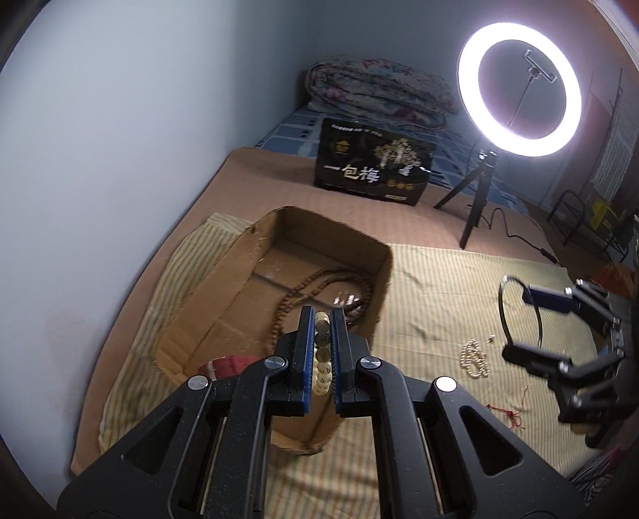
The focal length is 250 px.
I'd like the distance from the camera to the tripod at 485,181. 15.3 in
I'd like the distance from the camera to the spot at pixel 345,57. 33.3 in
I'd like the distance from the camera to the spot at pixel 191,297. 8.5 in
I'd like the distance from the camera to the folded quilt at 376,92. 36.5 in
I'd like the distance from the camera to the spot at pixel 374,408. 2.5 in
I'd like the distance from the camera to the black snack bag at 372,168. 18.4 in
